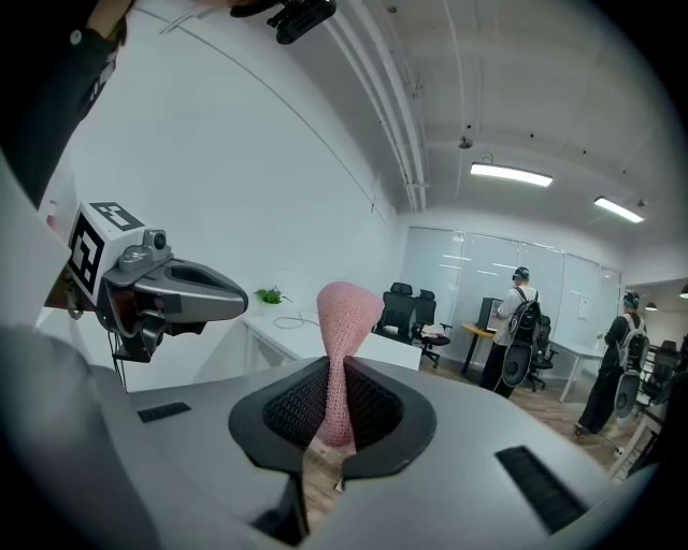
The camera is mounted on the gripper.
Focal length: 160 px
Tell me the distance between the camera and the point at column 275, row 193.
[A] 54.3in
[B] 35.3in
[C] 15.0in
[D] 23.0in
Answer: B
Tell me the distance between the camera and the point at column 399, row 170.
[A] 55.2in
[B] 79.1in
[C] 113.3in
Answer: C
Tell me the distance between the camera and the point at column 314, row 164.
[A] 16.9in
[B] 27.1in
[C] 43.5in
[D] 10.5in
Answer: C
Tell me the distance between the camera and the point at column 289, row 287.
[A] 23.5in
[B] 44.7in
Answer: B
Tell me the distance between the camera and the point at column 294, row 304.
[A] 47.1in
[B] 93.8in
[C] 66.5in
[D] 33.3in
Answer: A
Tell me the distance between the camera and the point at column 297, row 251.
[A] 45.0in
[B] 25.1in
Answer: A
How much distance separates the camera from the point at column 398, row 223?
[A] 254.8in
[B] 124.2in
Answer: B
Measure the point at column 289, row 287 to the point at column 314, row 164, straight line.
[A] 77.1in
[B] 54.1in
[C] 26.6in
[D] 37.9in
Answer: D
